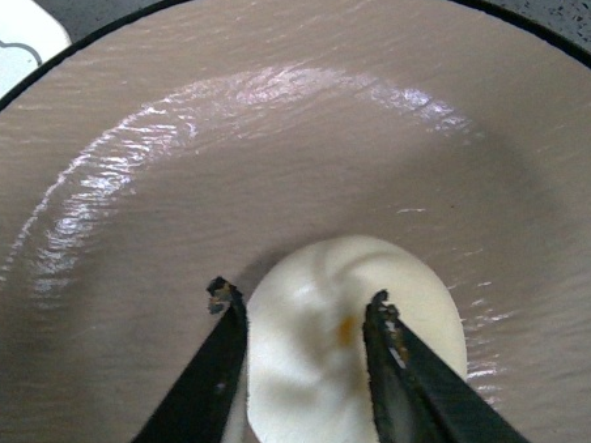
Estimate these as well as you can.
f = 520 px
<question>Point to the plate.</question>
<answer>225,149</answer>
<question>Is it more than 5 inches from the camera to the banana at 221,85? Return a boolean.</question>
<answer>This image doesn't seem to have a banana in it.</answer>
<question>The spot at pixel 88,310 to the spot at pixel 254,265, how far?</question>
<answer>The straight-line distance between the spot at pixel 88,310 and the spot at pixel 254,265 is 2.0 inches.</answer>
